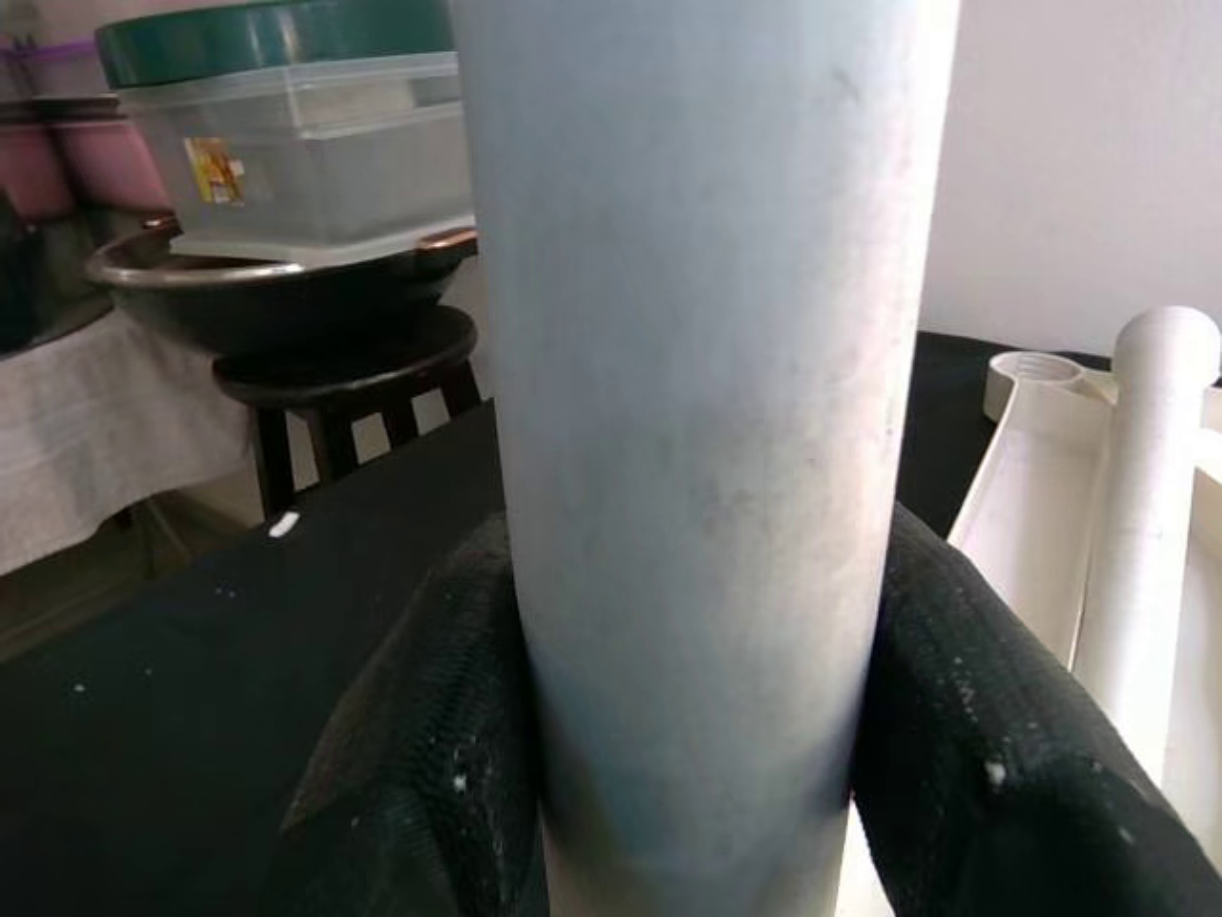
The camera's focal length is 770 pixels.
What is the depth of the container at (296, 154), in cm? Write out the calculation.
Actual span ≈ 14.1 cm
Opposite edges: (286, 66), (309, 265)
Apparent span = √((309 - 286)² + (265 - 66)²) = 200 px
Depth = focal length × actual span / apparent span = 770 × 14.1 / 200 = 54.3 cm
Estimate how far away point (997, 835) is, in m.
0.056
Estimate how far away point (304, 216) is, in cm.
59.7
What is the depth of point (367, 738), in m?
0.060
